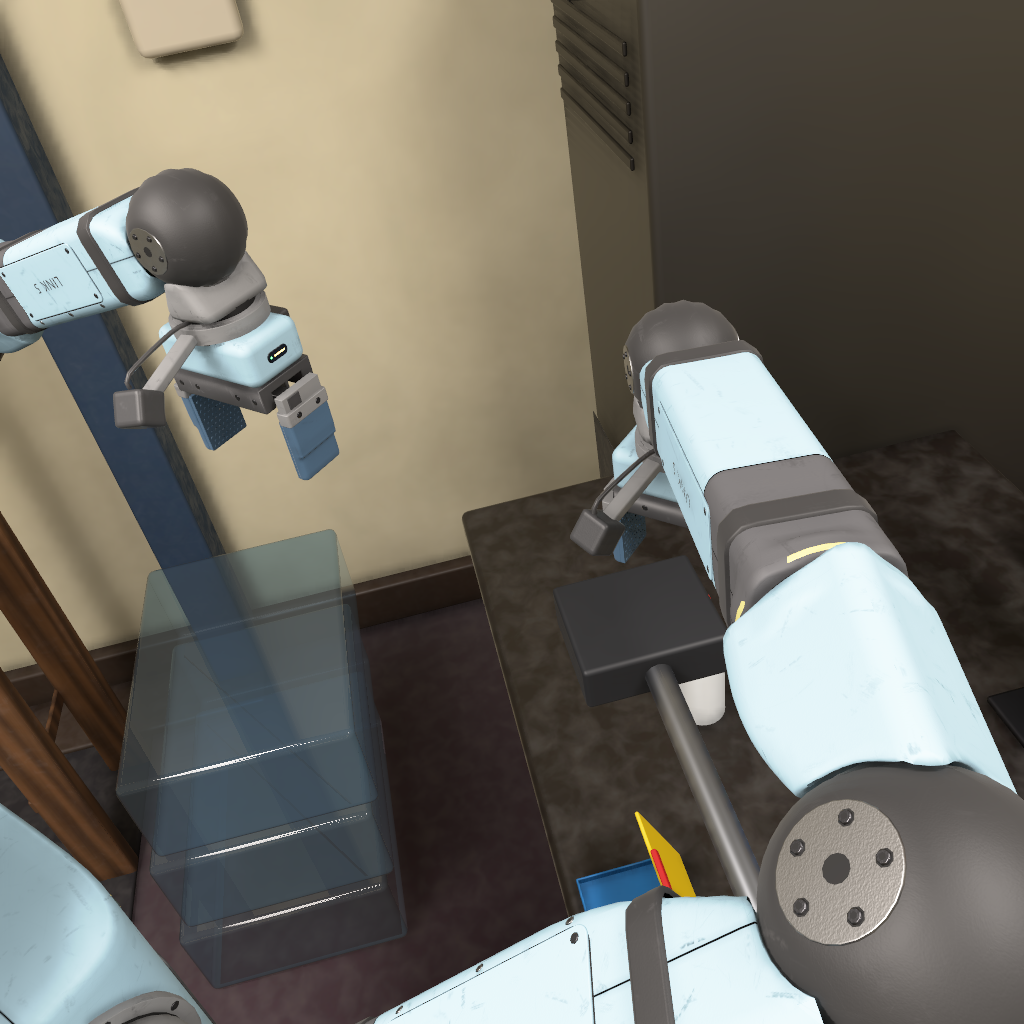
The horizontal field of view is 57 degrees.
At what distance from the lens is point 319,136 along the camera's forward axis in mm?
1961

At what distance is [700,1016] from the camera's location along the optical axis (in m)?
0.29

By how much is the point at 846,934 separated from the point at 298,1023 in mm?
1940

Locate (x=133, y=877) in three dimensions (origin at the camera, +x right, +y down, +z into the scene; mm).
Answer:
(-877, 846, 2199)

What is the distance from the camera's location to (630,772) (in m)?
1.31

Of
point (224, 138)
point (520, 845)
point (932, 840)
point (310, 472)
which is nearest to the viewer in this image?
point (932, 840)

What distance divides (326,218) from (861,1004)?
6.639ft

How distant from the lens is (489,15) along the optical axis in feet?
6.20

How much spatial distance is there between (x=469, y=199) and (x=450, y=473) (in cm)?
73.5

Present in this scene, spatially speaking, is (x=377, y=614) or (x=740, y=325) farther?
(x=377, y=614)

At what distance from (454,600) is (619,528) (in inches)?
84.77

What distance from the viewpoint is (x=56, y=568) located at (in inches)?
96.89

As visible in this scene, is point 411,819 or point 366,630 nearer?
point 411,819

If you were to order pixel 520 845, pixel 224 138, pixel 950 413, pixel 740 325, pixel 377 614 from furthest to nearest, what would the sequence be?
pixel 377 614 > pixel 520 845 > pixel 224 138 > pixel 950 413 > pixel 740 325

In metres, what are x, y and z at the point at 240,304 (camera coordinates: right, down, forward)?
(-0.188, -0.143, 0.656)

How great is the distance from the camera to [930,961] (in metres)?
0.26

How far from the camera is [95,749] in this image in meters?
2.52

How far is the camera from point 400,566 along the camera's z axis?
269.4 centimetres

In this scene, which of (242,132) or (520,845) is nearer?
(242,132)

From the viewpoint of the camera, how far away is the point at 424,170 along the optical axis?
2046 mm

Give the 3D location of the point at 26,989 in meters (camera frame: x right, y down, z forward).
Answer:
(-0.257, 0.253, 0.503)

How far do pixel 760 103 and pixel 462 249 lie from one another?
0.95m

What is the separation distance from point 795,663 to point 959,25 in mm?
1336
